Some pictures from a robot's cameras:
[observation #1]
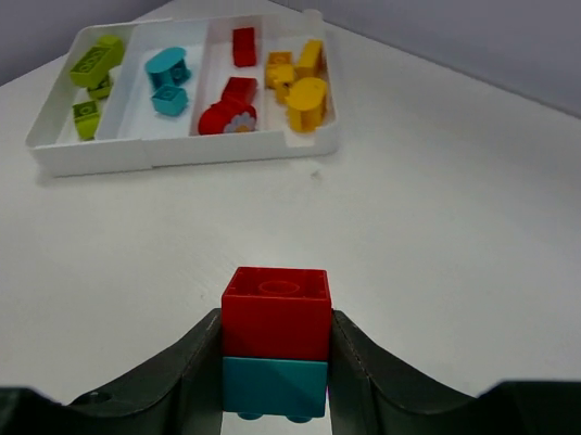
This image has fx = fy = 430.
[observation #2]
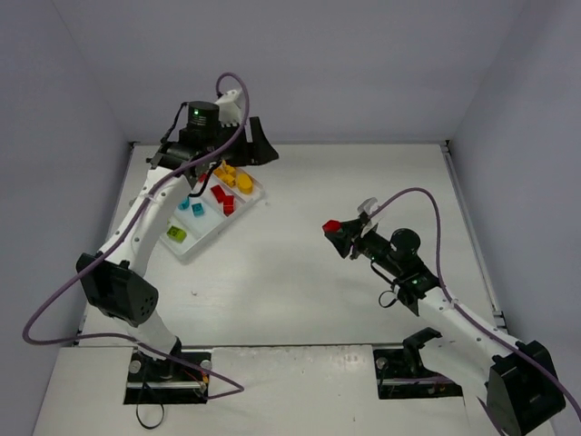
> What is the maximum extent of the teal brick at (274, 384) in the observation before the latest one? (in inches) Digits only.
1.2
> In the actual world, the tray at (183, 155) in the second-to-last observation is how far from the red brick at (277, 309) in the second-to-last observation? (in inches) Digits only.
14.8
